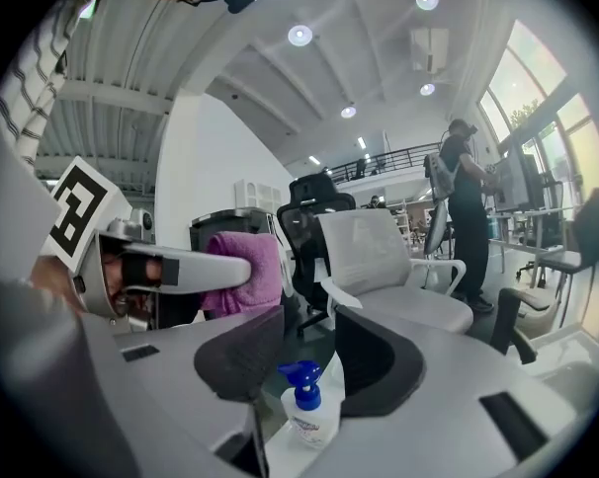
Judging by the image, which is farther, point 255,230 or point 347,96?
point 347,96

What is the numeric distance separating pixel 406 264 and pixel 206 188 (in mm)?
2473

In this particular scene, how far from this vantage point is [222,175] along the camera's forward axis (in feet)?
7.21

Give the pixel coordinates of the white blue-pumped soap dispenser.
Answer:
[310, 415]

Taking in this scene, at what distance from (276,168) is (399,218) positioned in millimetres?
4743

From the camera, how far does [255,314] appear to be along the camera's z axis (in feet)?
0.31

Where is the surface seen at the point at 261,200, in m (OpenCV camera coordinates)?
(-0.693, -0.687, 2.623)

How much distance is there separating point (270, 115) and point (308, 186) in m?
5.96

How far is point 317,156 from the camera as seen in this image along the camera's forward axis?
235.22 inches

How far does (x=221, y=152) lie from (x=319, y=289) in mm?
2633

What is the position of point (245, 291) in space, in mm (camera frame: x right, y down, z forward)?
(-50, 50, 133)

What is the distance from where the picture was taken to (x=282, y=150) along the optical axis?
235.02 inches

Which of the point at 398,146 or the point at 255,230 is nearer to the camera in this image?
the point at 255,230

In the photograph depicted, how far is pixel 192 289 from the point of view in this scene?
0.09 metres

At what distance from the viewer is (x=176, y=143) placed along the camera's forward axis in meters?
0.90

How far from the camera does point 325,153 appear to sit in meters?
5.85

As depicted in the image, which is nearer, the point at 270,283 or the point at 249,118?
the point at 270,283

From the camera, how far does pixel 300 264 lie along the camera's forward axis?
107.1 centimetres

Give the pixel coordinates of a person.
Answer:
(468, 203)
